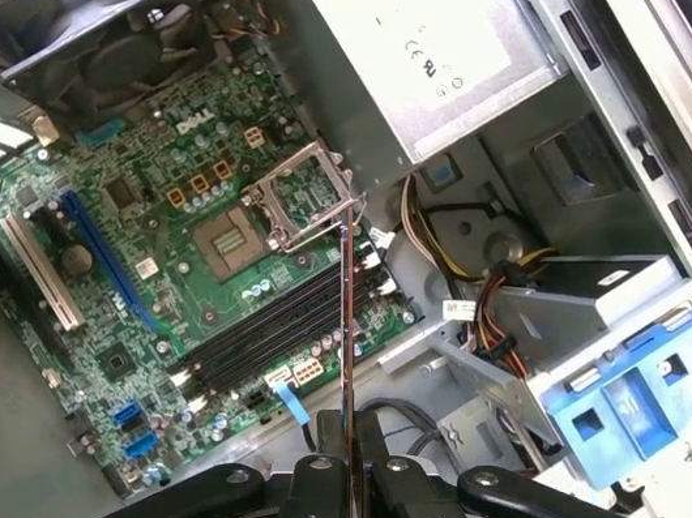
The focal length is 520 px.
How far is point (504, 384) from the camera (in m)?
0.234
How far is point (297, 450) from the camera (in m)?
0.376
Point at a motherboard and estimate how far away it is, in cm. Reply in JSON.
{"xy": [158, 255], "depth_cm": 35.5}
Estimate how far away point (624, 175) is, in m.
0.223
